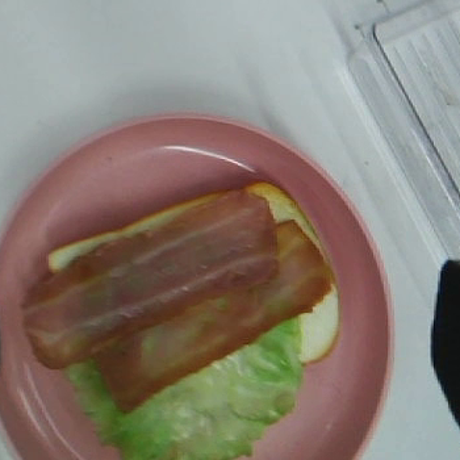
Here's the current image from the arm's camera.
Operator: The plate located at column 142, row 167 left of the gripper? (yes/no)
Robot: Yes
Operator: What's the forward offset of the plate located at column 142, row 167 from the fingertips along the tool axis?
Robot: About 8.8 inches.
